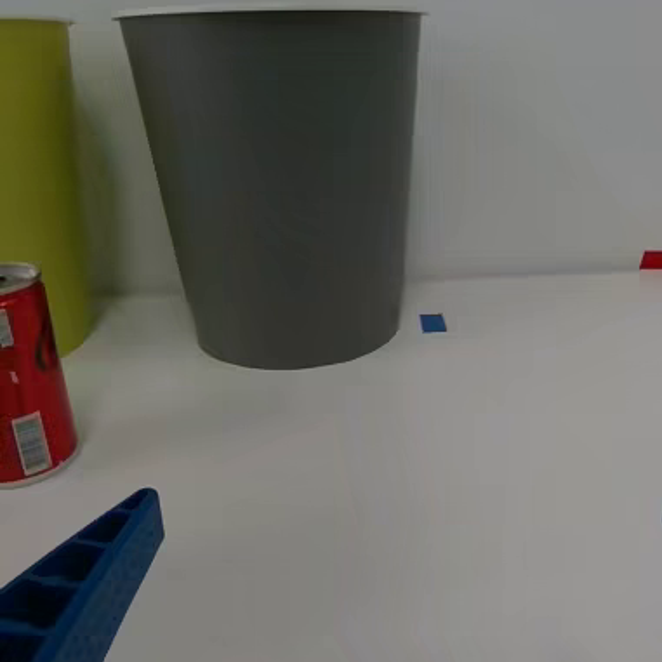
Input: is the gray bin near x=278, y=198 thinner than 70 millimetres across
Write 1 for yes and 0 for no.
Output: 0
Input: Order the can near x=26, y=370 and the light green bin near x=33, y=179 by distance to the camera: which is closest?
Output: The can is closer.
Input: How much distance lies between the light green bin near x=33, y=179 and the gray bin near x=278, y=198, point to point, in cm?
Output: Best guess: 17 centimetres.
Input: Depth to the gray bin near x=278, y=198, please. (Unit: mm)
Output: Somewhere near 416 millimetres.
